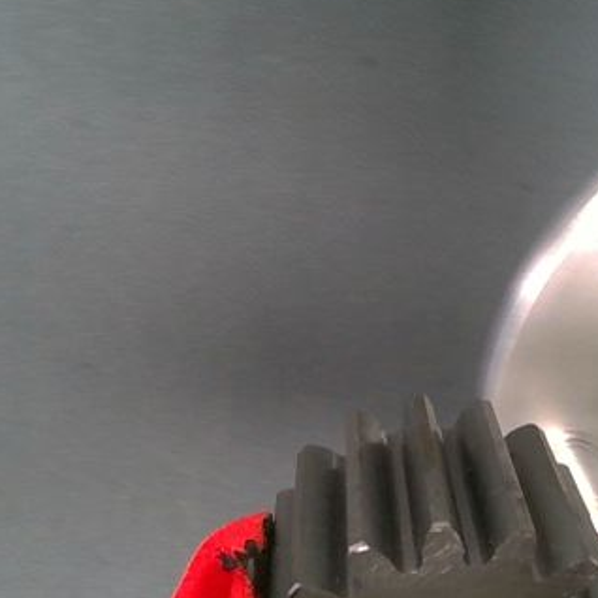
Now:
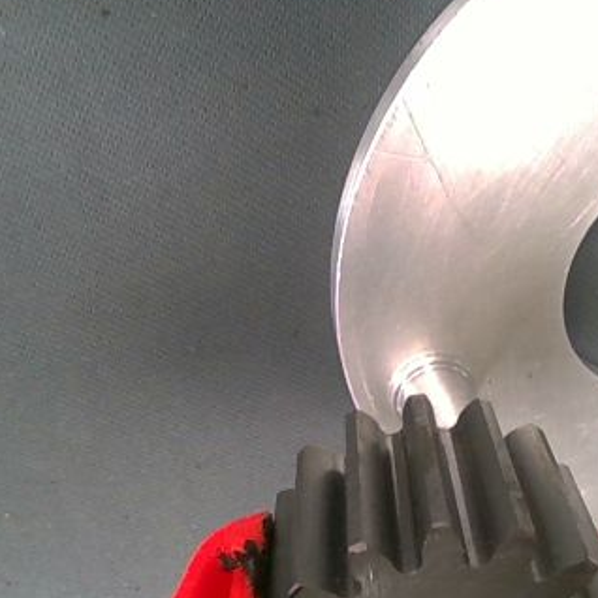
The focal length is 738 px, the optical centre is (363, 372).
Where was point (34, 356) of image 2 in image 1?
[203, 354]
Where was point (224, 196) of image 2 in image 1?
[424, 245]
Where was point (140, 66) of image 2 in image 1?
[386, 114]
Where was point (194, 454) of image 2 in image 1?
hidden
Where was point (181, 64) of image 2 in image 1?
[424, 120]
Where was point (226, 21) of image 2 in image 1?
[476, 91]
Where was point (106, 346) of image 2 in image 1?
[271, 359]
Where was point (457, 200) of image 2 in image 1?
out of view
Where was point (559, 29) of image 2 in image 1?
out of view
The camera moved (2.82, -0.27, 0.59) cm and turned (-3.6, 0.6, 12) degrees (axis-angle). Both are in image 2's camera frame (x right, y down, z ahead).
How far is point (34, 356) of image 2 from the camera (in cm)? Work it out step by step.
Match in image 1: (203, 354)
Lens distortion: small
Corrected for the turn = (203, 354) rotated by (3.6, -0.6, -12) degrees = (190, 342)
Parallax in x = 190 - 34 = 156 px
Pixels from centre = 190 - 363 = -173 px
Depth = (focal length * move right - pixels from centre * move ahead) / parallax = (738 * 2.82 - (-173) * 0.59) / 156 = (2081.16 - (-102.07)) / 156 = 2183.23 / 156 = 14.0 cm
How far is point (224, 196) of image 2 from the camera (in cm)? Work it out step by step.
Match in image 1: (424, 245)
Lens distortion: small
Corrected for the turn = (424, 245) rotated by (3.6, -0.6, -12) degrees = (384, 188)
Parallax in x = 384 - 224 = 160 px
Pixels from centre = 384 - 363 = 21 px
Depth = (focal length * move right - pixels from centre * move ahead) / parallax = (738 * 2.82 - 21 * 0.59) / 160 = (2081.16 - 12.39) / 160 = 2068.77 / 160 = 12.9 cm
